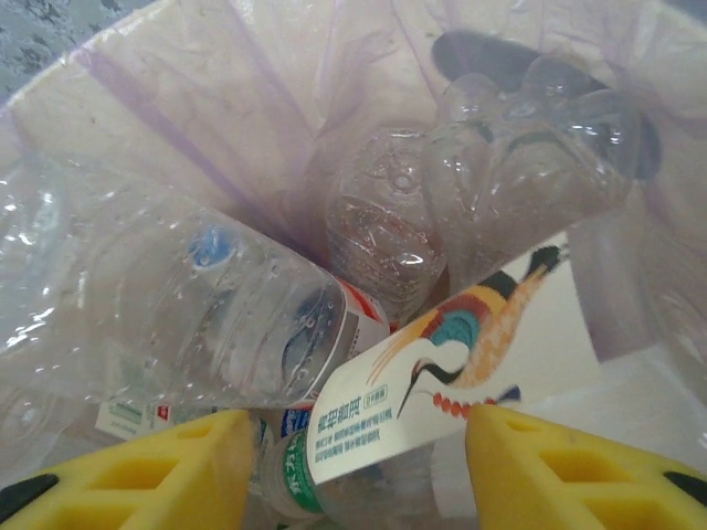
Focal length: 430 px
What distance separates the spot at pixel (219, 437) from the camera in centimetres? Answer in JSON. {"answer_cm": 7.6}
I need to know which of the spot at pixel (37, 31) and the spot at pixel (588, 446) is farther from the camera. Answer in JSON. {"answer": "spot at pixel (37, 31)"}
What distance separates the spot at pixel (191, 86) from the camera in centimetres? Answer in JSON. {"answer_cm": 18.7}
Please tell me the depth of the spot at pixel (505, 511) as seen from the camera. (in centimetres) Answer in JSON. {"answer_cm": 7.2}
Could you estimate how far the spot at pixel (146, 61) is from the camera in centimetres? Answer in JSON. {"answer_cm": 17.6}
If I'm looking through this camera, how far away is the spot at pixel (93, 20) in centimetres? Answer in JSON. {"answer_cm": 34.1}
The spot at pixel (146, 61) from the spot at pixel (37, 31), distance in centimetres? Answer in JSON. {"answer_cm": 27.7}
